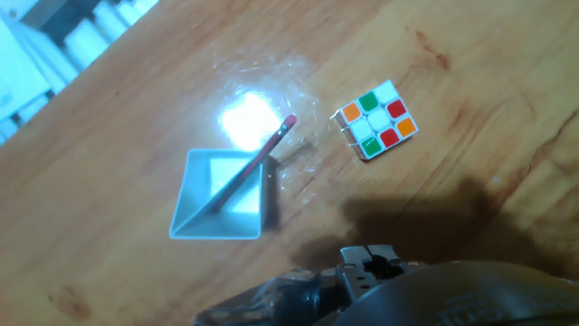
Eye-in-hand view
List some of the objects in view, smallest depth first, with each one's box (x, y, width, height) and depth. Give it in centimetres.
rubik's cube: [335, 81, 84, 79]; 38.1 cm
light blue square container: [169, 149, 102, 91]; 40.8 cm
red pencil: [201, 115, 96, 98]; 41.5 cm

